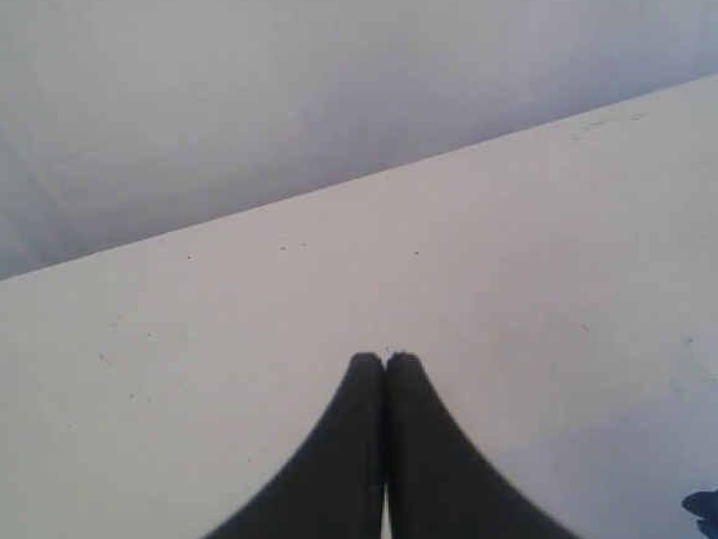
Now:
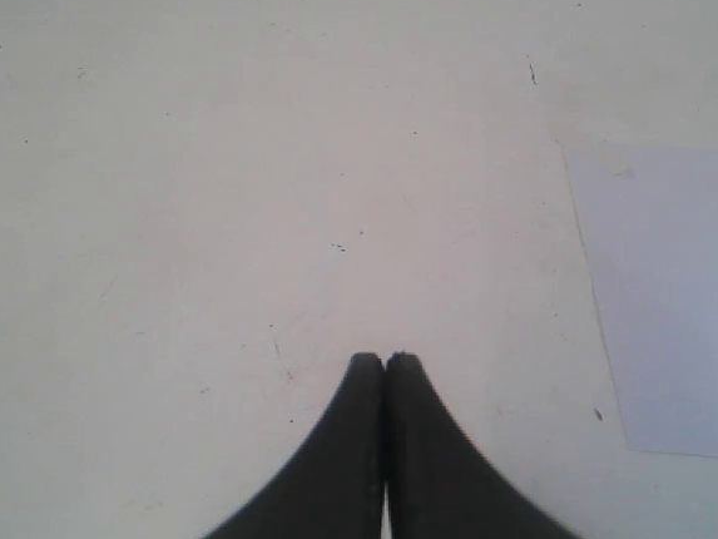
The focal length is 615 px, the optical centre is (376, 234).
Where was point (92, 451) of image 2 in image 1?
out of view
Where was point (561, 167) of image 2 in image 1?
hidden
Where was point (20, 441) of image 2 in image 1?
out of view
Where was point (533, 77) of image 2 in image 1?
hidden
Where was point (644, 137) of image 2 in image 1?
[518, 437]
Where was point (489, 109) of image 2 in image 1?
hidden
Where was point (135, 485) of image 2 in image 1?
out of view
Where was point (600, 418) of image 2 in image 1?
out of view
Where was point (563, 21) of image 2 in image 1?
[410, 284]
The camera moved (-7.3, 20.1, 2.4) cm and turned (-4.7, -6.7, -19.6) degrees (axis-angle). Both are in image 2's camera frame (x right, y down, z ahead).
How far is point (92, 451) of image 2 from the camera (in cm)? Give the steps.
Same point in image 1: out of view, so can't triangulate
Depth by eye ~ 24.0 cm
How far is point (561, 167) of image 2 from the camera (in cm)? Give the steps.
Same point in image 1: hidden, so can't triangulate
Depth by eye ~ 37.5 cm
